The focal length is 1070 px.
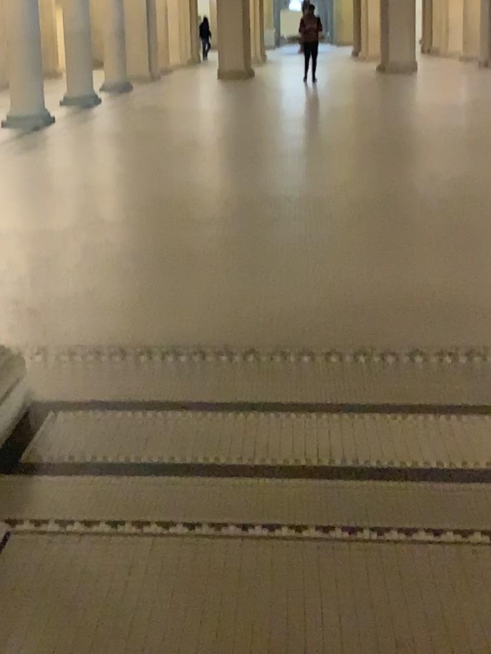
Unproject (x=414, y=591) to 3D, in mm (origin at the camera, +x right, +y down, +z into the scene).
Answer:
(444, 695, 2985)

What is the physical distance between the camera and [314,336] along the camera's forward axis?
487 centimetres

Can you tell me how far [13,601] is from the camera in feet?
9.61

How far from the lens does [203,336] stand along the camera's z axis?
194 inches

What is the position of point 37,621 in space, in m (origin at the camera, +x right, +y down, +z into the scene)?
(-0.54, 0.76, 2.83)

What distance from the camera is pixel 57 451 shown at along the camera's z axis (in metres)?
3.89

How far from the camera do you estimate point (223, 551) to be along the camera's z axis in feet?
10.5

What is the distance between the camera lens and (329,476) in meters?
3.67

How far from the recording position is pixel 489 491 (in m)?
3.56

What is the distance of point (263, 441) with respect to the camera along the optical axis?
12.9 ft

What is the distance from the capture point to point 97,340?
16.0 feet
